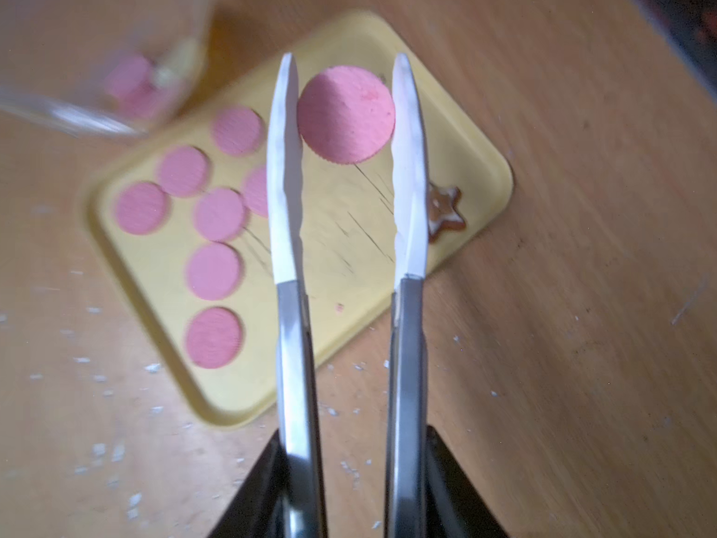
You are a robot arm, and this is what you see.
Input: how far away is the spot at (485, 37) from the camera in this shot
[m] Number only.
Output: 0.304
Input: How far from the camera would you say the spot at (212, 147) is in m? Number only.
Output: 0.266
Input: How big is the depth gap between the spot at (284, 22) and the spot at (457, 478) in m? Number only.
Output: 0.219
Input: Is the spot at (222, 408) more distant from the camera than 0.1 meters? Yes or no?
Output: yes
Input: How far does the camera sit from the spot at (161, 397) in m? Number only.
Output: 0.229
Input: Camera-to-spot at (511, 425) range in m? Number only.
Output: 0.239
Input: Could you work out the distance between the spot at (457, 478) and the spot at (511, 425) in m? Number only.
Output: 0.198
